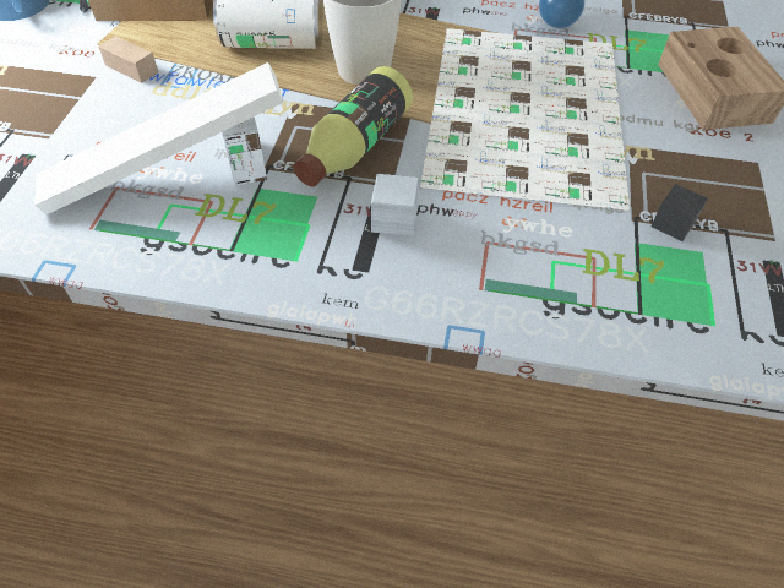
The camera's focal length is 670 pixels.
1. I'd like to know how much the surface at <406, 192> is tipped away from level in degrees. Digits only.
0
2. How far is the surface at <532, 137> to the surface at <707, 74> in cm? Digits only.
20.6
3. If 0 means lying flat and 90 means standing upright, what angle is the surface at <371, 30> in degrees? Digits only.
84
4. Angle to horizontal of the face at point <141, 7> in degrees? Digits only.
90
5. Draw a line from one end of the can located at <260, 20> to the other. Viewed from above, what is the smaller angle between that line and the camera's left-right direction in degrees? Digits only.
1
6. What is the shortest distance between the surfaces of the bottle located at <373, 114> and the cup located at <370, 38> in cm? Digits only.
2.8
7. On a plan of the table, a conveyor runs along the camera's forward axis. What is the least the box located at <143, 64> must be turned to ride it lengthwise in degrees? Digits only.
57
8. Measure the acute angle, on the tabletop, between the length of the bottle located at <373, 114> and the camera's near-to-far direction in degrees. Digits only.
30
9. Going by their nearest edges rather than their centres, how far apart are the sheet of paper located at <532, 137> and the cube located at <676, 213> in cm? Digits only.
2.5
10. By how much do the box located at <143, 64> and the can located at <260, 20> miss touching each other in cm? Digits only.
7.6
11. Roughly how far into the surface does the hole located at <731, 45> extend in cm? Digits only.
1.6
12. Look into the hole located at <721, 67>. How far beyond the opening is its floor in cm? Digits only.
1.5
